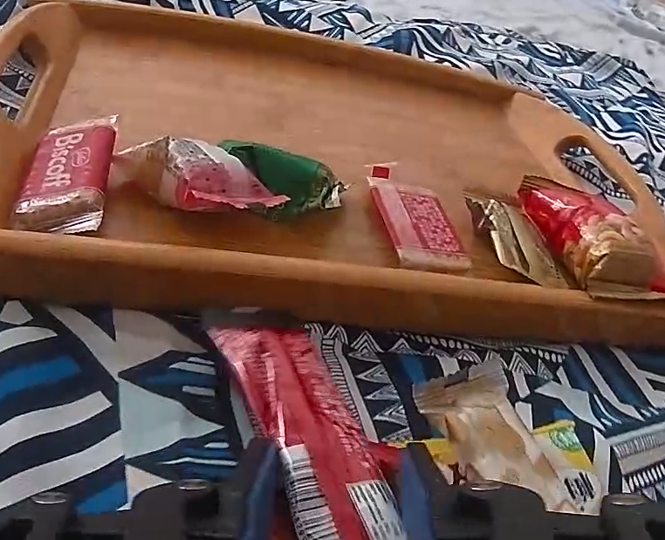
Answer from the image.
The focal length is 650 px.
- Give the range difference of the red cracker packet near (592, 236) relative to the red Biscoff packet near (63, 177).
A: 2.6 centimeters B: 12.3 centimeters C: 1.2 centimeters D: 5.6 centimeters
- D
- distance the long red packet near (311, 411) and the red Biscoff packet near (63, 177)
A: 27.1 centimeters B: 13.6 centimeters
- B
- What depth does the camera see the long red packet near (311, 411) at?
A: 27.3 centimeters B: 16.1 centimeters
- B
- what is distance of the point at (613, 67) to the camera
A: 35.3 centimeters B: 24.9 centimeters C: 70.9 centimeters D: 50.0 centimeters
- C
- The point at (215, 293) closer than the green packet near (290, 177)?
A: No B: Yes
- B
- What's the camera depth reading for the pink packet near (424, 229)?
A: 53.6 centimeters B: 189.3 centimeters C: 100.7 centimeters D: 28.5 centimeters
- D
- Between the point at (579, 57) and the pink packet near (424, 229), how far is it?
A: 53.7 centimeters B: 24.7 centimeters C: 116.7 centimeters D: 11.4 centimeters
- A
